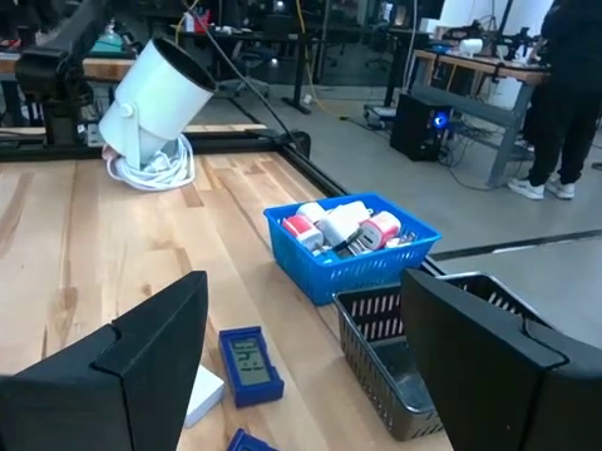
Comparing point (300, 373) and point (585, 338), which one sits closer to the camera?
point (300, 373)

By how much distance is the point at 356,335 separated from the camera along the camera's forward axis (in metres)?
0.289

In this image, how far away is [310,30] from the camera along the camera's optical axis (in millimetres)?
4087

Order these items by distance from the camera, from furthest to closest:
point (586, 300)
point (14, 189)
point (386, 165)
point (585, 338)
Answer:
point (386, 165)
point (586, 300)
point (585, 338)
point (14, 189)

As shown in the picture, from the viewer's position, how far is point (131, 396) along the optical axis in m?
0.060

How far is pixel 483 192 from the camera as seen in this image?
308.3cm

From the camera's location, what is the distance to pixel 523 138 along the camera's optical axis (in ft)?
10.243

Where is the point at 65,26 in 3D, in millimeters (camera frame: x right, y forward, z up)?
(-369, 613, 312)

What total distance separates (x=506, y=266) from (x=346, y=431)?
2.183 metres

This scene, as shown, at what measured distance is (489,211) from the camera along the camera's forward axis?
278.4cm

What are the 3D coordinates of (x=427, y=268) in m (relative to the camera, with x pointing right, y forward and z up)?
(0.130, 0.434, -0.045)

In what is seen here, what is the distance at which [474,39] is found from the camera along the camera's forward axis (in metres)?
3.054

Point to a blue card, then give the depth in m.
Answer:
(247,366), 0.302 m

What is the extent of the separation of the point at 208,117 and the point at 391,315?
371.3 cm

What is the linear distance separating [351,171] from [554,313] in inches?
67.79

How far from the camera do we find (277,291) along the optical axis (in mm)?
405

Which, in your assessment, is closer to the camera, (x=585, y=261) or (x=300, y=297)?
(x=300, y=297)

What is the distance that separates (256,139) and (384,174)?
2.510 meters
